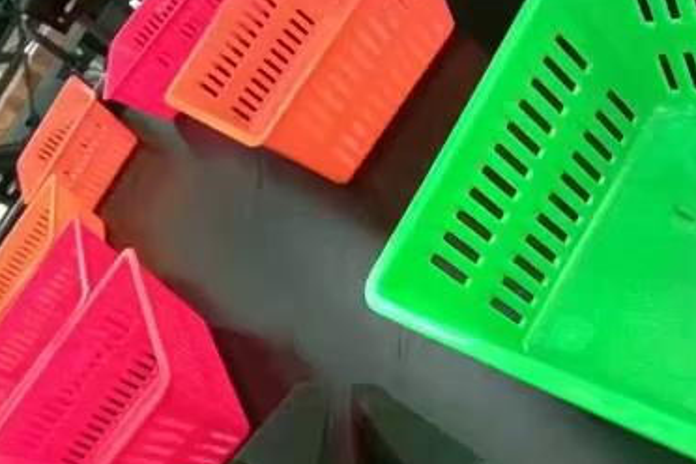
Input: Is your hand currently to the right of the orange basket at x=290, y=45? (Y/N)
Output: Y
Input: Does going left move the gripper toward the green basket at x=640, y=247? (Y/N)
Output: N
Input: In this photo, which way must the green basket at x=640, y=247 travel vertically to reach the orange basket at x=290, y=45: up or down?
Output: up
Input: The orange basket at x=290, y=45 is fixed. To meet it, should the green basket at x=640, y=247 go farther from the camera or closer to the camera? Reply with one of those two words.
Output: farther
